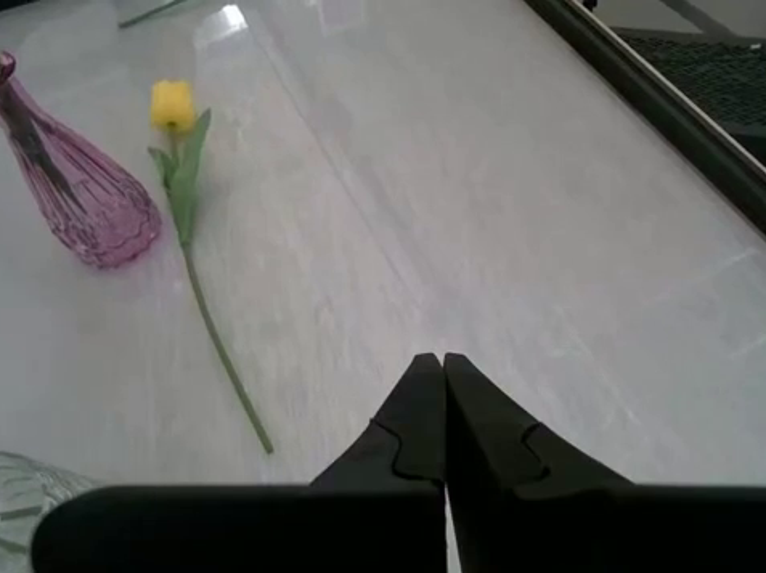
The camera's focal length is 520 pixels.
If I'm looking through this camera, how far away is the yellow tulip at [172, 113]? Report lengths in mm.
432 millimeters
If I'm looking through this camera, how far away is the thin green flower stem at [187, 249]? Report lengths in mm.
389 millimeters
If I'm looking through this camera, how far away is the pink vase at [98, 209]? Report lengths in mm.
354 millimeters
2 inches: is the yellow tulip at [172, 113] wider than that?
No
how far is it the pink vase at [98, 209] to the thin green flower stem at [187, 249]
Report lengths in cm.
6.4 centimeters
